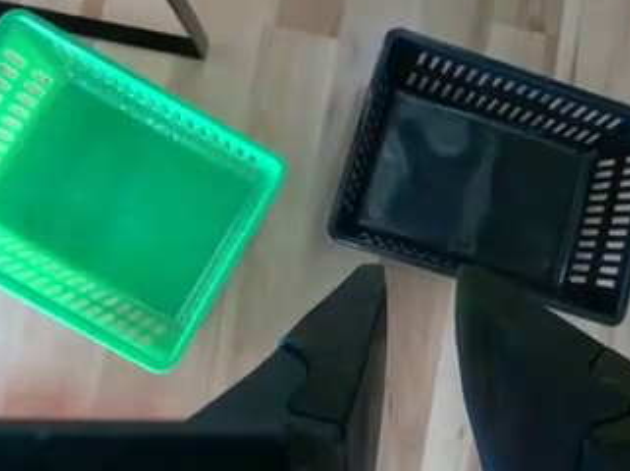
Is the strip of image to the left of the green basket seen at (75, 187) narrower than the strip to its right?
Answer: Yes.
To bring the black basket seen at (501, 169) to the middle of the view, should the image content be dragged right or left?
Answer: Left.
